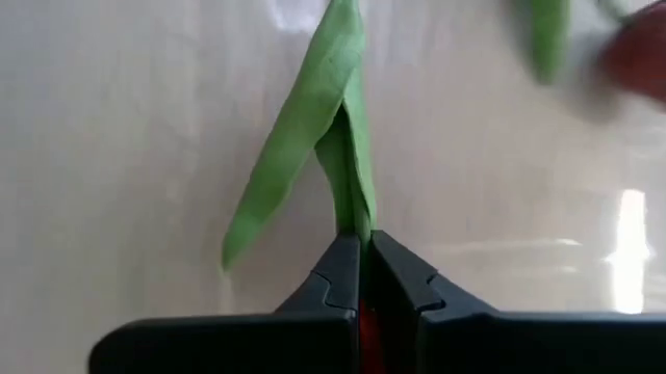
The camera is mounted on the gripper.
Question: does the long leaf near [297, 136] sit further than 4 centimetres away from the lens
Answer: yes

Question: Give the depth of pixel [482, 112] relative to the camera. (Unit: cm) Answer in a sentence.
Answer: Pixel [482, 112] sits about 13.2 centimetres away.

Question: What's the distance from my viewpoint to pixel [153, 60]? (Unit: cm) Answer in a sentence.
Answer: It's 10.7 centimetres away.

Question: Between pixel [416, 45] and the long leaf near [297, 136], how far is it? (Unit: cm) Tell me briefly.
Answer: Looks like 5.9 centimetres.

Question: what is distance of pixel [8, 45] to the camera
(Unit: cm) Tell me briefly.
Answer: About 9.8 centimetres.

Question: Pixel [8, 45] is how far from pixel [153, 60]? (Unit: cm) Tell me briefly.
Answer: ~3.9 centimetres

